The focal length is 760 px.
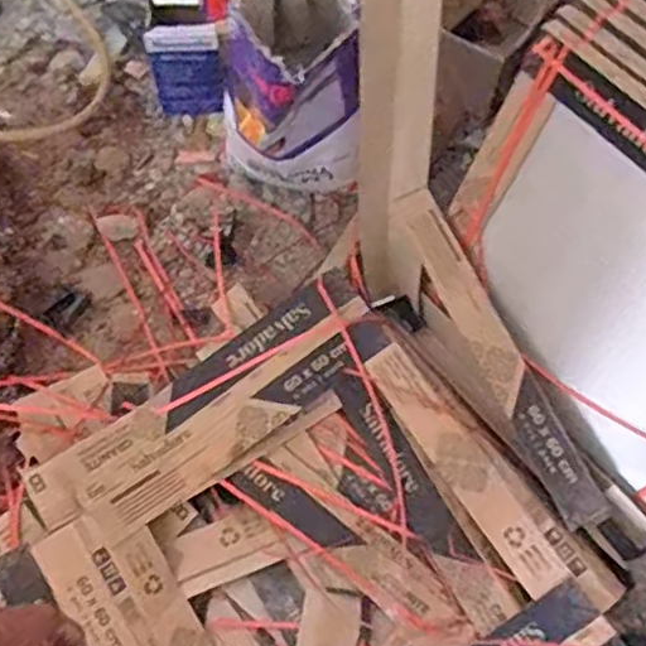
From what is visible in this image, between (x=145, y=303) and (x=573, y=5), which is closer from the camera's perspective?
(x=573, y=5)

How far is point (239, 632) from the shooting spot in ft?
3.999

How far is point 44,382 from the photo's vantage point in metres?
1.404

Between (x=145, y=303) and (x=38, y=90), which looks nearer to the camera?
(x=145, y=303)

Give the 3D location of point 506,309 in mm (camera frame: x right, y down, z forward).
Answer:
(300, -22, 1258)

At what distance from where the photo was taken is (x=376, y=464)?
1309 mm

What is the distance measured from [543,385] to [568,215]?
0.284 m

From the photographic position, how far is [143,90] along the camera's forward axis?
1745mm

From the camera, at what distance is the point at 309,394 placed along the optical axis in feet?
4.326

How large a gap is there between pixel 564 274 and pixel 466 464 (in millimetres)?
349

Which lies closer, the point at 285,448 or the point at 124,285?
the point at 285,448

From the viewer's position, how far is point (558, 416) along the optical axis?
1.240 meters

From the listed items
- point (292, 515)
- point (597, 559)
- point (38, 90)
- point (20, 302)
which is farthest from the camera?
point (38, 90)

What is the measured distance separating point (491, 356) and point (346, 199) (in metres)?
0.464

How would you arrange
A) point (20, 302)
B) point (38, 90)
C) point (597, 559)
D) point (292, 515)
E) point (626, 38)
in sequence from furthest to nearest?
point (38, 90) > point (20, 302) > point (292, 515) > point (597, 559) > point (626, 38)

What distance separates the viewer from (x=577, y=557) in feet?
3.875

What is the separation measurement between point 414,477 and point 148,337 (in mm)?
570

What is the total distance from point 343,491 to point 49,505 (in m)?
0.480

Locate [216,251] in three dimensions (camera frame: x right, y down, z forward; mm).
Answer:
(-215, -143, 1530)

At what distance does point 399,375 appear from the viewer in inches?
51.68

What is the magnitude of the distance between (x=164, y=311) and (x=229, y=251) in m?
0.176

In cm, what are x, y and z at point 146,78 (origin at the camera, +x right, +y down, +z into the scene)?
(-40.6, -56.3, 175.5)

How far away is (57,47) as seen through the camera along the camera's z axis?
1.788 meters
